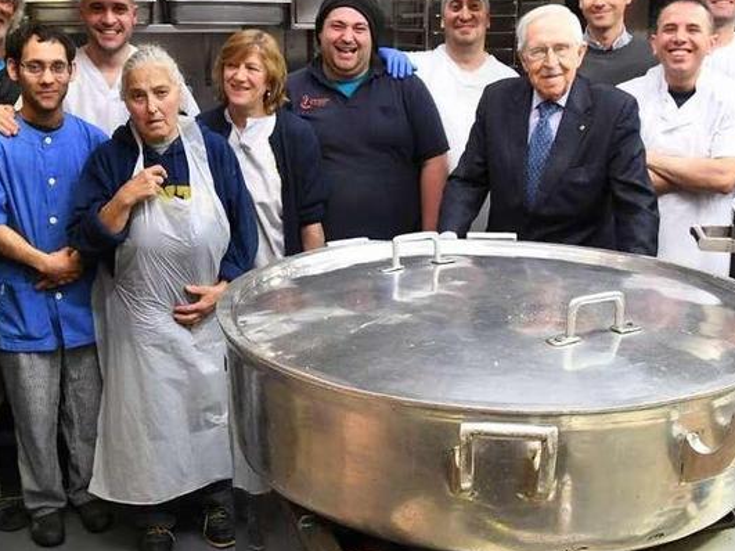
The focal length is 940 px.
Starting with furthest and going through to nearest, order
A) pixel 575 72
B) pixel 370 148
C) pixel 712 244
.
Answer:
pixel 370 148
pixel 575 72
pixel 712 244

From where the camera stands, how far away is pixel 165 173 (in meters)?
2.17

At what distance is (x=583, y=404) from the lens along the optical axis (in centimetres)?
90

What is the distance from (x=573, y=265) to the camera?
1.45m

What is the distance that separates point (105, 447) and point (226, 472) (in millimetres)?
316

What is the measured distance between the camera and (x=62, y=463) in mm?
2639

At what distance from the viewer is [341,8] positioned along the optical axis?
252 centimetres

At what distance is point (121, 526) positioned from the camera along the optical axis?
8.30 feet

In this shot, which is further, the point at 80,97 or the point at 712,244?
the point at 80,97

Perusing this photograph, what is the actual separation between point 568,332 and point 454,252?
1.42 ft

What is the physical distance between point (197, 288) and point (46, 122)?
56 centimetres

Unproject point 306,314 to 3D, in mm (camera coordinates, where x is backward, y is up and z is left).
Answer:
(-1209, -51, 79)

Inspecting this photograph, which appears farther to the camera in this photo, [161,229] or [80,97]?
[80,97]

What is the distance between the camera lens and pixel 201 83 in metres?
4.29

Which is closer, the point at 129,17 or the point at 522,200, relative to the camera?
the point at 522,200

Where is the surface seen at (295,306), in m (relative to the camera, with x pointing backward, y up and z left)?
(-1.25, -0.04, 0.10)

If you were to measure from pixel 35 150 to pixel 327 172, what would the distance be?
29.5 inches

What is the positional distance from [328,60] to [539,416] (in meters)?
1.86

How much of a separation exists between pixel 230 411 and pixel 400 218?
1.41 metres

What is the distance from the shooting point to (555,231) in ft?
6.67

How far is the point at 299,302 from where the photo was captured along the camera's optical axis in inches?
49.8

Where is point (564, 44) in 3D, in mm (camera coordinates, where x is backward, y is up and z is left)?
(-1977, 474, -403)

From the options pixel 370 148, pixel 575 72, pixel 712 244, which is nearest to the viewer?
pixel 712 244
